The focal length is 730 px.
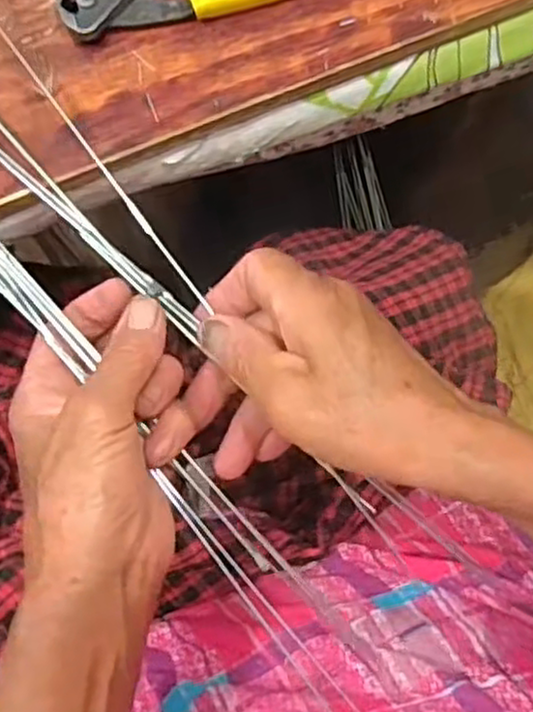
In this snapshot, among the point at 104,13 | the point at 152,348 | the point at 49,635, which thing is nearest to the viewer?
the point at 49,635

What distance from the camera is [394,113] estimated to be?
18.93 inches

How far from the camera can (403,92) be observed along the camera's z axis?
0.39 metres

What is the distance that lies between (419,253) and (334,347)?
0.27 meters

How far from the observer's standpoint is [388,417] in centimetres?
27.5

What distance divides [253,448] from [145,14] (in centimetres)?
21.6

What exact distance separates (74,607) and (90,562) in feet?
0.05

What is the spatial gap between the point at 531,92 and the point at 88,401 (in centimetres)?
103.3

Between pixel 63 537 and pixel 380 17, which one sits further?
pixel 380 17

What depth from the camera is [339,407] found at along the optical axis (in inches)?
10.91

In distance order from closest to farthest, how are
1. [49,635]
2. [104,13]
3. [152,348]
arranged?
[49,635]
[152,348]
[104,13]

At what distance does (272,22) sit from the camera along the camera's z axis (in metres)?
0.36

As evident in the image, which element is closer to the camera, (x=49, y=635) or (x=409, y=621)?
(x=49, y=635)

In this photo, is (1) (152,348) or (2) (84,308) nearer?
(1) (152,348)

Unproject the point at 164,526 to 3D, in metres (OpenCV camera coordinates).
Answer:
(-0.041, 0.070, 0.303)

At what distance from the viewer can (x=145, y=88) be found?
350 millimetres

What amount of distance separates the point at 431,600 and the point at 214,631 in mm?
124

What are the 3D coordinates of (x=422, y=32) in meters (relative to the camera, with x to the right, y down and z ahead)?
(0.078, -0.161, 0.356)

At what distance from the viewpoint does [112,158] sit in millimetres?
345

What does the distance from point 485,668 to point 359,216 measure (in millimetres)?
740

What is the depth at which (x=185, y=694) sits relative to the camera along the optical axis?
1.253 feet

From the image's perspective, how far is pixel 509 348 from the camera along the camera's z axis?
0.92 metres

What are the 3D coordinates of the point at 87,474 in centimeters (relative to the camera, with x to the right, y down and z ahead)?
(-6.6, 4.4, 27.4)
